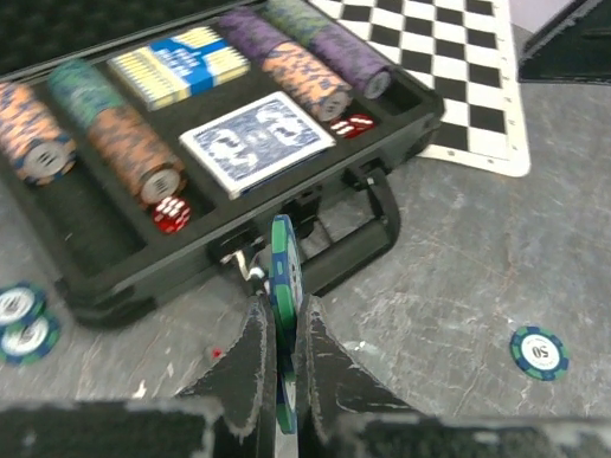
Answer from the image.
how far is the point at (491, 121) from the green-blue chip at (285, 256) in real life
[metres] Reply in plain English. I'd say 0.436 metres.
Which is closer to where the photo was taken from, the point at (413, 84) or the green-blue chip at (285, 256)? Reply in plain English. That's the green-blue chip at (285, 256).
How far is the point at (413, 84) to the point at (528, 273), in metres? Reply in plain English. Just about 0.186 metres.
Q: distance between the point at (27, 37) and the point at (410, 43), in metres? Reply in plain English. Roughly 0.384 metres in a straight line.
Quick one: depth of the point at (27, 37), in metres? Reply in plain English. Around 0.400 metres.
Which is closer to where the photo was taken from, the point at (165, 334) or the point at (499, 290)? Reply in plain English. The point at (165, 334) sits closer.
